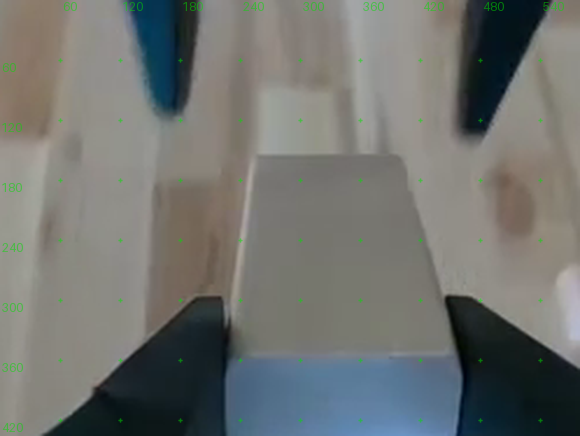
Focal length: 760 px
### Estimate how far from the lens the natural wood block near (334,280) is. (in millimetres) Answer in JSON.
{"estimate_mm": 103}

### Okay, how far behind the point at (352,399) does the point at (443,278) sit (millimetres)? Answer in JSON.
{"estimate_mm": 215}

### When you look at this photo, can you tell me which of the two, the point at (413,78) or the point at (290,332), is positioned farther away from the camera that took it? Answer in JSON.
{"estimate": "point at (413,78)"}

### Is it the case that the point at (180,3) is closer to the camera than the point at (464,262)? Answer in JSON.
{"estimate": true}

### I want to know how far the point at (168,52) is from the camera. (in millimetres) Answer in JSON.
{"estimate_mm": 116}

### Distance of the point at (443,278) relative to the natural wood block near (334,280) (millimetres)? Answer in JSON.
{"estimate_mm": 213}

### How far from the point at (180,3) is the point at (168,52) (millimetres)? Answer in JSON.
{"estimate_mm": 8}

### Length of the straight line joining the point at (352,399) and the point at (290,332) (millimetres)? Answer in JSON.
{"estimate_mm": 11}

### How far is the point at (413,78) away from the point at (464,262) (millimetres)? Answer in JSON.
{"estimate_mm": 93}

